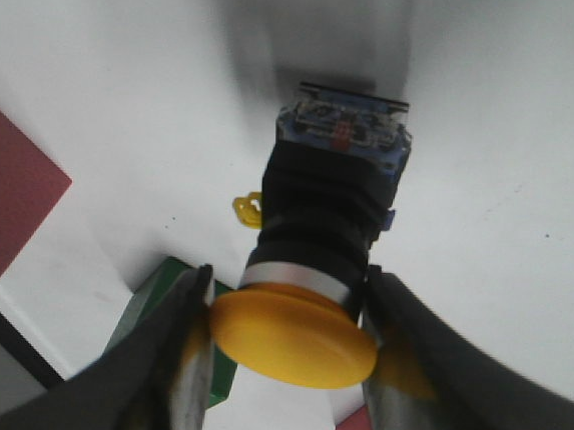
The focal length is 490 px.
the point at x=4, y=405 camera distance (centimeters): 32.2
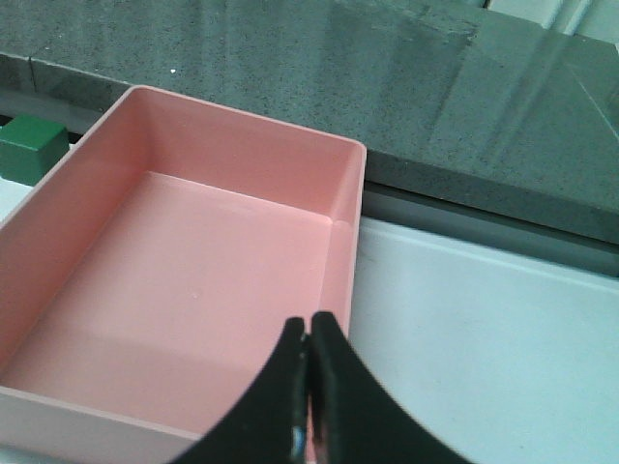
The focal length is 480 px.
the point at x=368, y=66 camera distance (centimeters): 65.1
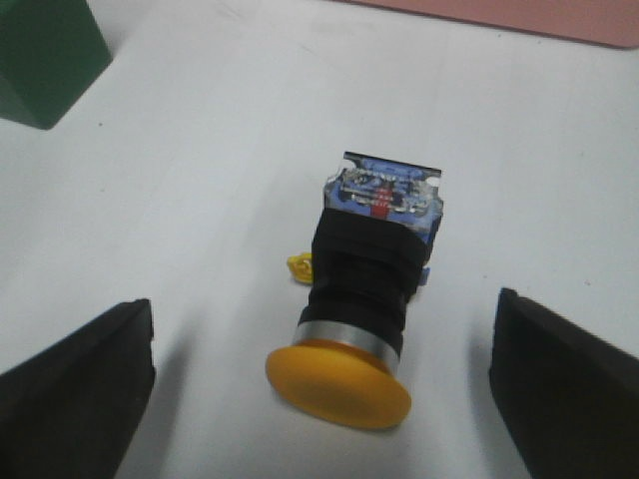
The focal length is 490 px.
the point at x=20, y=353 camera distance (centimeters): 15.5
